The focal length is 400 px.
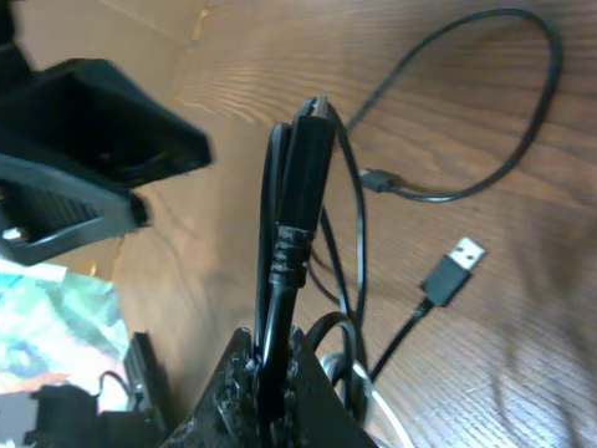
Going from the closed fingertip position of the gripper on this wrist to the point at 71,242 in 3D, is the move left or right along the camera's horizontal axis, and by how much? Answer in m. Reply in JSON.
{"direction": "left", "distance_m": 0.085}

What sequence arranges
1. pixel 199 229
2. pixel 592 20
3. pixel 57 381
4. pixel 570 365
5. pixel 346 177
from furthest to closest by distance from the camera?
pixel 57 381, pixel 199 229, pixel 346 177, pixel 592 20, pixel 570 365

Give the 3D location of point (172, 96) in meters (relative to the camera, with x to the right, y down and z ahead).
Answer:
(-0.291, -0.294, 0.903)

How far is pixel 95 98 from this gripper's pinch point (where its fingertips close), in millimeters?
158

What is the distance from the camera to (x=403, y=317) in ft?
0.923

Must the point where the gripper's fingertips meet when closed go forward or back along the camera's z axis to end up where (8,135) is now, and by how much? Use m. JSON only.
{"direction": "forward", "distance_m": 0.050}

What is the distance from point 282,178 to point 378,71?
0.313 meters

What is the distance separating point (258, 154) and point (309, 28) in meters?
0.163

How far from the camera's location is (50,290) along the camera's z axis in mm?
912

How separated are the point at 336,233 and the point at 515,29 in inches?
7.52

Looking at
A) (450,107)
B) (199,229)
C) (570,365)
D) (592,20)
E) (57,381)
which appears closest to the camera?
(570,365)

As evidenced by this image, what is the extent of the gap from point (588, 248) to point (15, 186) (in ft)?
0.860

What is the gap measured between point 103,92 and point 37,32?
761mm

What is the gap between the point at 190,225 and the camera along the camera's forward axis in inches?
24.58

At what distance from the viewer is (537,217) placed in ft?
0.761

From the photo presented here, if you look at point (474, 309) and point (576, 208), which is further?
point (474, 309)

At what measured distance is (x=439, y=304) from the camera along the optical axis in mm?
261

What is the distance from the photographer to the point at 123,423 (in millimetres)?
466

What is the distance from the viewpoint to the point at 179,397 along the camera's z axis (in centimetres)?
50.9

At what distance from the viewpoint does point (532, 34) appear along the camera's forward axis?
0.262m

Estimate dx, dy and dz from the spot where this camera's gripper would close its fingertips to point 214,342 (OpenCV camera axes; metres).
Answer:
(-0.091, 0.107, 0.380)

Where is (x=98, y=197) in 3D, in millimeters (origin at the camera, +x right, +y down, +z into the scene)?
(-71, -10, 138)

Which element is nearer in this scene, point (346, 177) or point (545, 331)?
point (545, 331)

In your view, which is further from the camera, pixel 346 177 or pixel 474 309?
pixel 346 177

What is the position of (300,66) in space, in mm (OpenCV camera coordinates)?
(1, -186, 478)

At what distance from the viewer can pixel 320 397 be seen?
0.208ft

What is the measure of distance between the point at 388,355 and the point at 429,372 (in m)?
0.031
